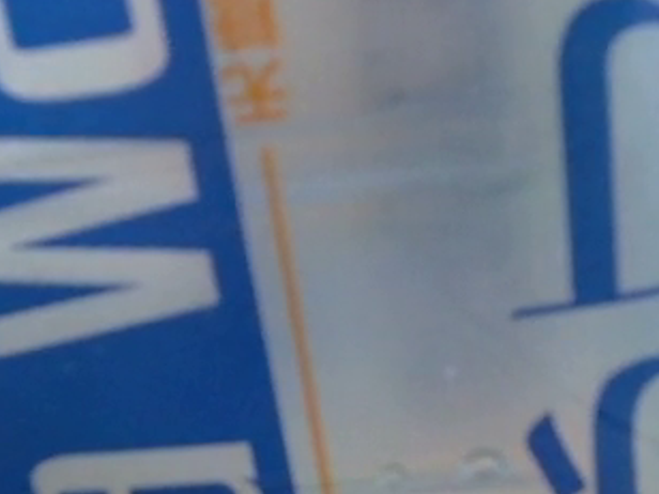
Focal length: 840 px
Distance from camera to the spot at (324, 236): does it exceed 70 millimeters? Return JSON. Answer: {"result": false}
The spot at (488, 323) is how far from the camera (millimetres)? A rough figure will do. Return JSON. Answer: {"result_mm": 48}
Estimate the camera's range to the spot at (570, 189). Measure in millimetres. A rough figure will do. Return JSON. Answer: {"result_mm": 47}
